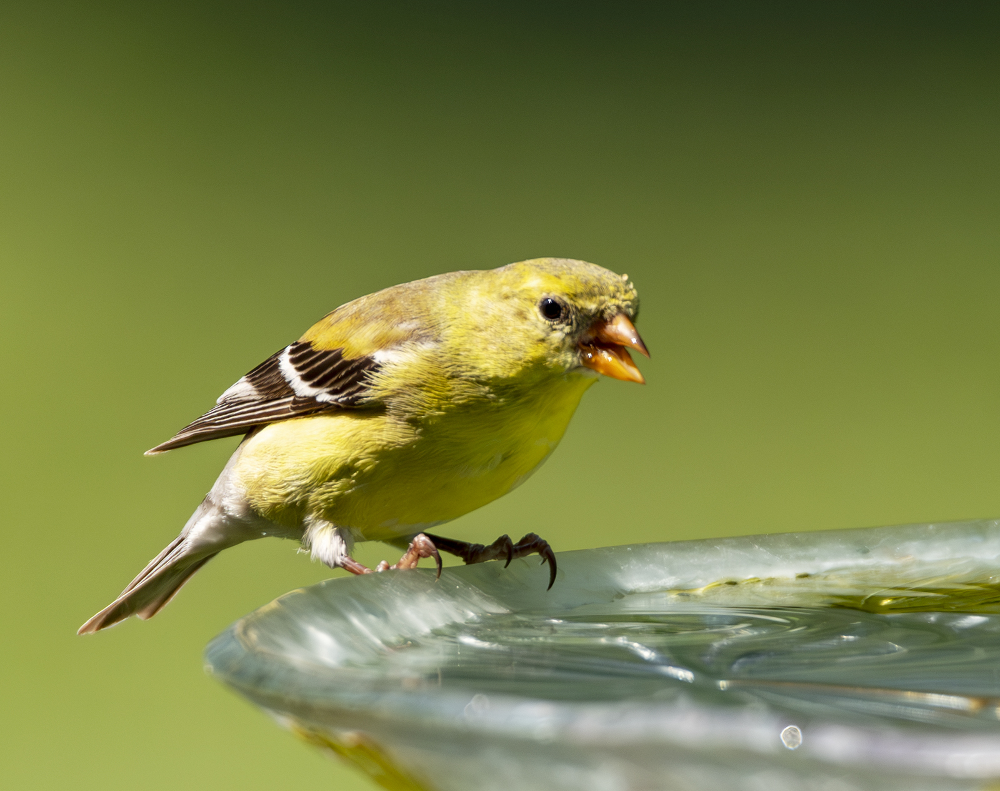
Please, the length of the american goldfinch? 11.3 cm
